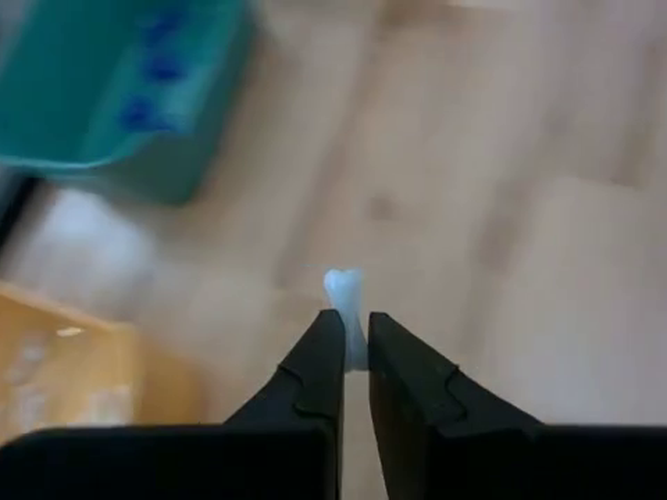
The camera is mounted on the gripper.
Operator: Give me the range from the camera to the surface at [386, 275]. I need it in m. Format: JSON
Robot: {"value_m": 0.258}
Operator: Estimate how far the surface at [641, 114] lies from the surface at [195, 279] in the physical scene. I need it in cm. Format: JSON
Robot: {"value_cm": 27.8}
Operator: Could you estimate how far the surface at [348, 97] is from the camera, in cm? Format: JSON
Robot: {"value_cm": 30.6}
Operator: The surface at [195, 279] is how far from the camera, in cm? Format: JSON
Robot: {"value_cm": 29.0}
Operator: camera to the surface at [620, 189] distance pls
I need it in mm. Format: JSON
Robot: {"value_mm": 242}
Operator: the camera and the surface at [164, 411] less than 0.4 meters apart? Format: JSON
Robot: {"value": true}
